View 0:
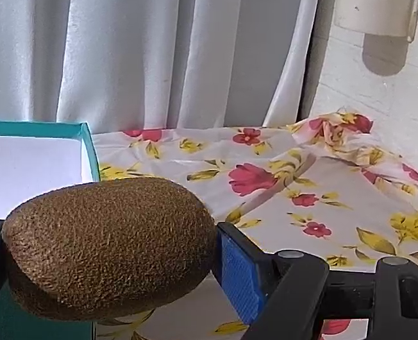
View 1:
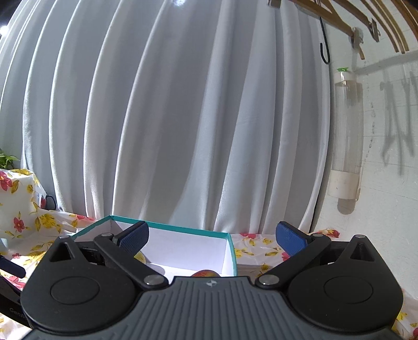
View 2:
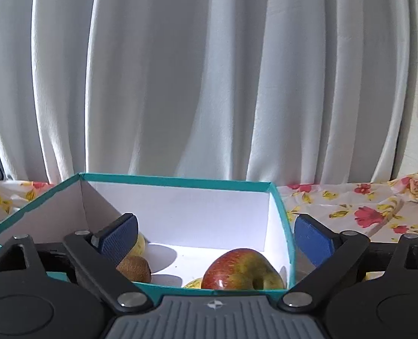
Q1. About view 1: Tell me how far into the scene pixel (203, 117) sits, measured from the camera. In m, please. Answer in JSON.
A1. {"estimate_m": 0.575}

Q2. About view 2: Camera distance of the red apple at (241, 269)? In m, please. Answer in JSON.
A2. {"estimate_m": 0.198}

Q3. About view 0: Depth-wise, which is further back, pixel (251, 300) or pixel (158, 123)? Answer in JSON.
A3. {"estimate": "pixel (158, 123)"}

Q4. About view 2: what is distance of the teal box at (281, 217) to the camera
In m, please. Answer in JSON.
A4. {"estimate_m": 0.285}

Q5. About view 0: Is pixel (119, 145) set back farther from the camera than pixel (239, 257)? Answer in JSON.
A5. {"estimate": true}

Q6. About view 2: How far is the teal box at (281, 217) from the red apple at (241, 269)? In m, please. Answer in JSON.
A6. {"estimate_m": 0.104}

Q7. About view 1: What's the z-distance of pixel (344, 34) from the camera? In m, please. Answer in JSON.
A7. {"estimate_m": 0.453}

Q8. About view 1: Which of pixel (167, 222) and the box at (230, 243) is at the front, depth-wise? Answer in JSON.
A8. {"estimate": "box at (230, 243)"}

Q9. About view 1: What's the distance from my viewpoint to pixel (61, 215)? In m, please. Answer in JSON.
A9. {"estimate_m": 0.454}

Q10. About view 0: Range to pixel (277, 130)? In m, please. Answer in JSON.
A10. {"estimate_m": 0.714}

